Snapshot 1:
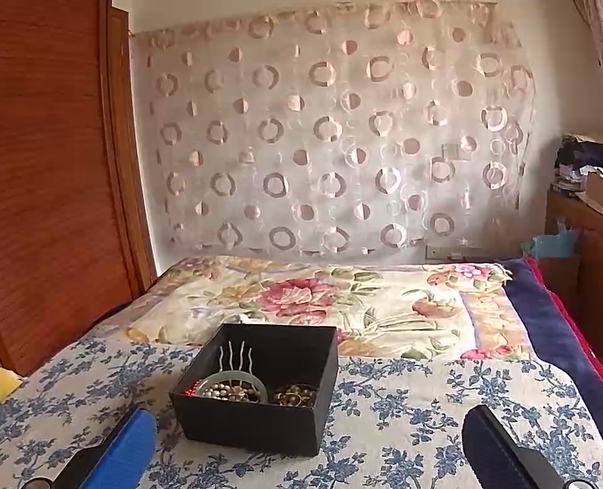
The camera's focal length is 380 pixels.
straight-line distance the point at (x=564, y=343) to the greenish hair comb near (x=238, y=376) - 92 cm
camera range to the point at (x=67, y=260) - 107 cm
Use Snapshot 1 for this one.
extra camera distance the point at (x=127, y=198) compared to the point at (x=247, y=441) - 112 cm
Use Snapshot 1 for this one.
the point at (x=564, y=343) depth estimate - 83 cm
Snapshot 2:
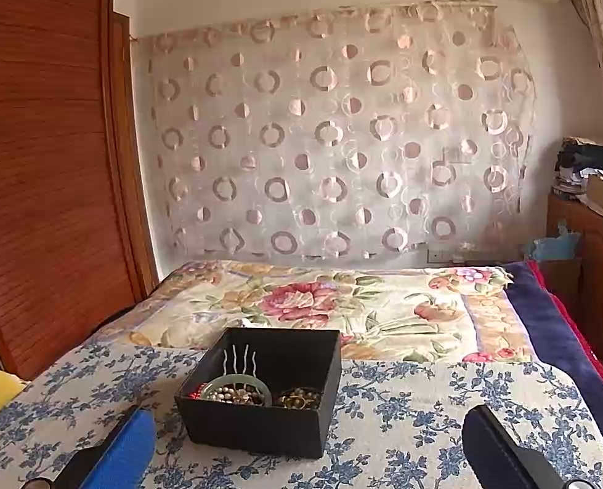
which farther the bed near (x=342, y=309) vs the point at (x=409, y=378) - the bed near (x=342, y=309)
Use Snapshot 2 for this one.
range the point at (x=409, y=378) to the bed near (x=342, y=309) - 83 cm
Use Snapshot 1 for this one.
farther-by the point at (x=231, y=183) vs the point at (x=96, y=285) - 104 cm
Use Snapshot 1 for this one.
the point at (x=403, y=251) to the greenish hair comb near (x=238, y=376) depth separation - 181 cm
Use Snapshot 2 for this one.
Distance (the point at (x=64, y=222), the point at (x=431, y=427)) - 119 cm
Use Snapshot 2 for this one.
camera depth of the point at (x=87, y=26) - 108 cm
